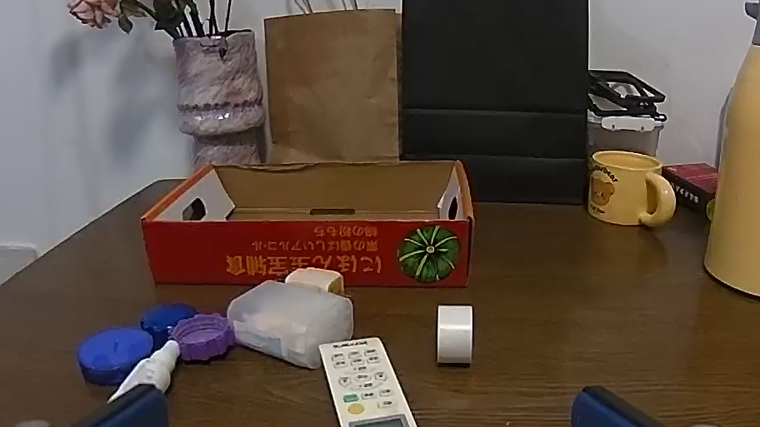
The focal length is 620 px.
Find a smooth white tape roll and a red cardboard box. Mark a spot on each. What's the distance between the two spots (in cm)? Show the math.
Smooth white tape roll: at (455, 317), depth ~ 45.1 cm
Red cardboard box: at (381, 223), depth ~ 57.1 cm
Difference across the image ~ 9.0 cm
Depth difference = 57.1 - 45.1 = 12.0 cm
Distance = sqrt(difference across the image**2 + depth difference**2) = sqrt(9.0**2 + 12.0**2) = 15.0 cm
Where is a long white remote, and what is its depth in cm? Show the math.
Position in the image: (377, 422)
Edge pixels: (335, 413), (403, 392)
Size in pixels = sqrt((403 - 335)**2 + (413 - 392)**2) = 71 px
Actual size ~ 4.8 cm
Distance = focal length * actual size / size in pixels = 620 * 4.8 / 71 = 41.9 cm
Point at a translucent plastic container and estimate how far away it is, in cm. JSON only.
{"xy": [284, 320], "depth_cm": 46.7}
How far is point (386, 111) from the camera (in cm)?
87.4
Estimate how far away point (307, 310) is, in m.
0.473
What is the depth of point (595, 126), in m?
0.796
